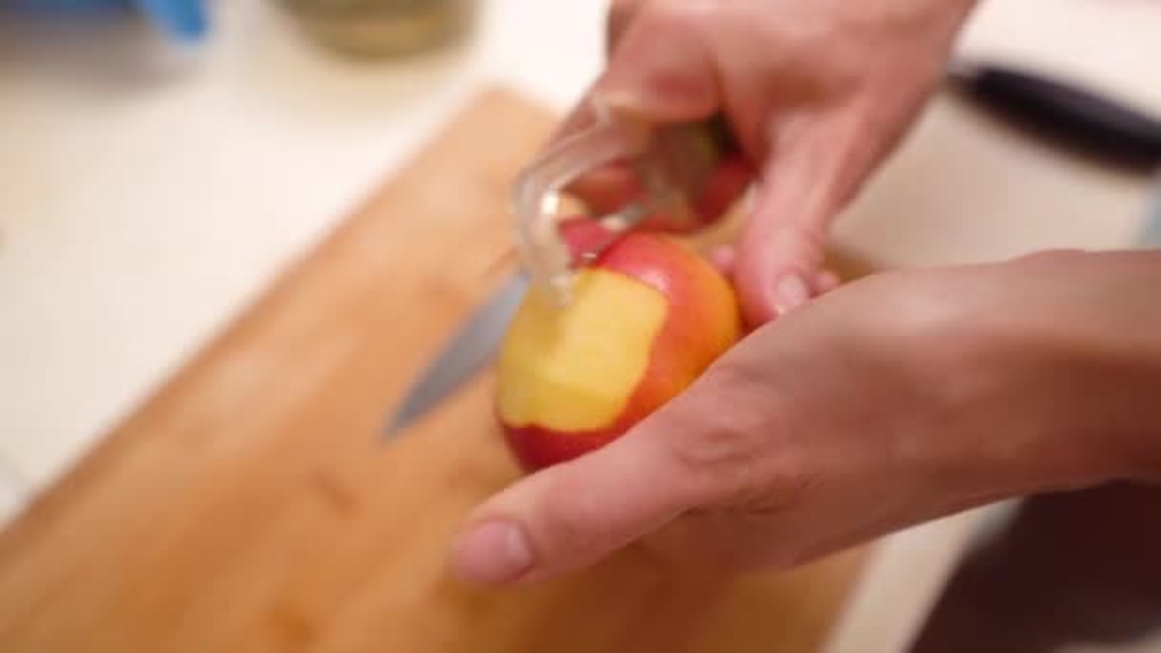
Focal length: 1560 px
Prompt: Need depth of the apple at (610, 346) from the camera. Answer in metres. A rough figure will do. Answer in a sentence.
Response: Measured from the camera, the apple at (610, 346) is 0.41 m away.

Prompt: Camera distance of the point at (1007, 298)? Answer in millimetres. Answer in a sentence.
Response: Measured from the camera, the point at (1007, 298) is 352 mm away.

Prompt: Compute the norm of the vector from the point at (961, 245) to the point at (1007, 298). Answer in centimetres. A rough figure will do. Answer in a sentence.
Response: The estimated distance from the point at (1007, 298) to the point at (961, 245) is 23 cm.

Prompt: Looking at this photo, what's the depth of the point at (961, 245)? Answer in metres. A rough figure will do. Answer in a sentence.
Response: The point at (961, 245) lies at roughly 0.58 m from the camera.

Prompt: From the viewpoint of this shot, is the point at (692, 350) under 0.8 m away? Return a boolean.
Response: True

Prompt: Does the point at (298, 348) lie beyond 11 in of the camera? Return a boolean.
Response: True

